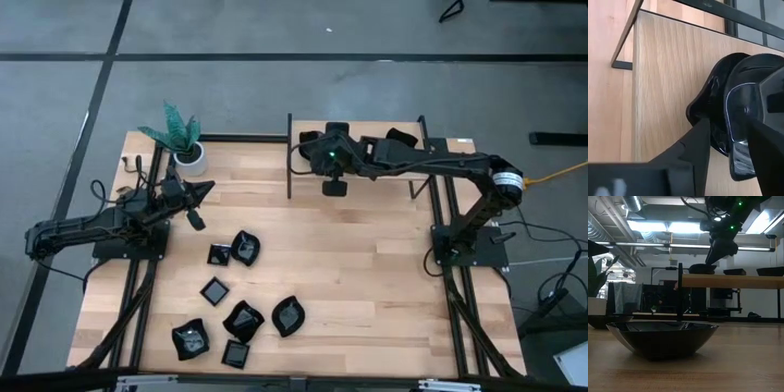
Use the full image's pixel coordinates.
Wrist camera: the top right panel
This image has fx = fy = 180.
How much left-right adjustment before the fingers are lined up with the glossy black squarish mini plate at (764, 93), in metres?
Compared with the fingertips, the glossy black squarish mini plate at (764, 93) sits off to the side by 0.030 m right.

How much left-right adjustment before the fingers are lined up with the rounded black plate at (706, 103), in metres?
Compared with the fingertips, the rounded black plate at (706, 103) sits off to the side by 0.012 m left.

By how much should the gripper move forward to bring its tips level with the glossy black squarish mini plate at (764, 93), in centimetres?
Ignoring sideways offset, the glossy black squarish mini plate at (764, 93) is ahead of the fingertips along the approach axis by 2.7 cm.

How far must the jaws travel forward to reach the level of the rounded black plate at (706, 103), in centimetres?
Along where the gripper points, the separation between its tips and the rounded black plate at (706, 103) is 2.0 cm.

